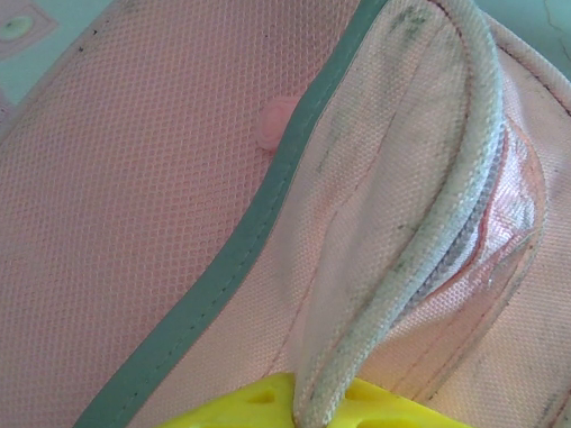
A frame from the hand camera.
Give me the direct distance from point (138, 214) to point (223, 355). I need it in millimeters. About 48 millimeters.
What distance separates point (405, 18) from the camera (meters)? I'd say 0.100 meters.
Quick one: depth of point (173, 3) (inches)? It's 5.4 inches away.
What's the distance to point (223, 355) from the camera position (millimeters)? It's 102 millimeters away.
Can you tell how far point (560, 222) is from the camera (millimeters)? Approximately 100 millimeters.
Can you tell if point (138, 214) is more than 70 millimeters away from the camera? yes
